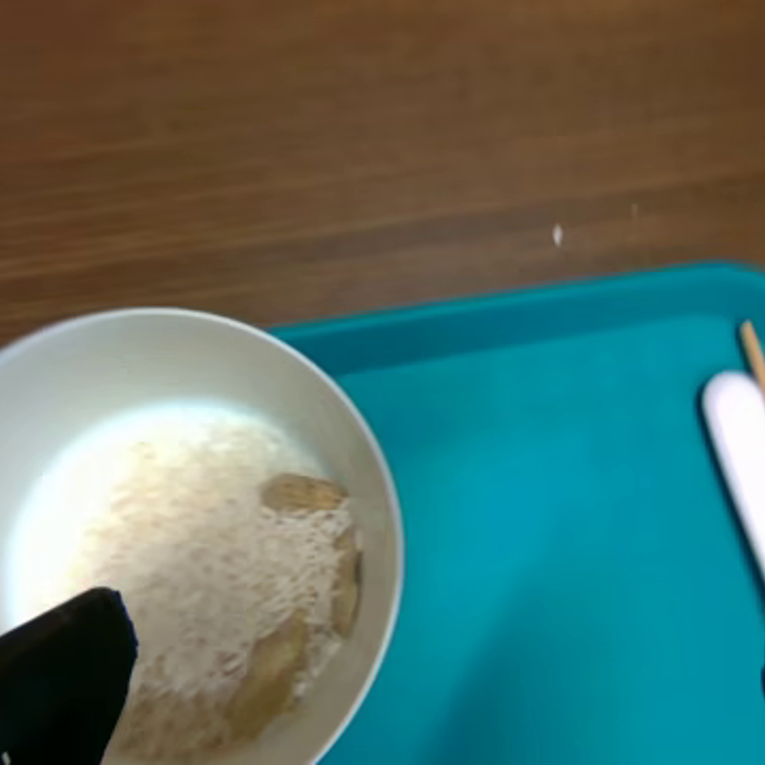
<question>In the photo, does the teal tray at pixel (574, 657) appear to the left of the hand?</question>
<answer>nope</answer>
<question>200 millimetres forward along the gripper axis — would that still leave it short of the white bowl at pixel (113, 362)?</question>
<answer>nope</answer>
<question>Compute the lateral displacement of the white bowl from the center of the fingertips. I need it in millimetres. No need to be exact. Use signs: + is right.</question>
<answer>-86</answer>
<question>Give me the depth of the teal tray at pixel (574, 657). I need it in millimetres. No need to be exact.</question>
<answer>209</answer>
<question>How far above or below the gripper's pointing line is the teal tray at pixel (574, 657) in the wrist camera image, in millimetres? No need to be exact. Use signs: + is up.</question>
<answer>-94</answer>
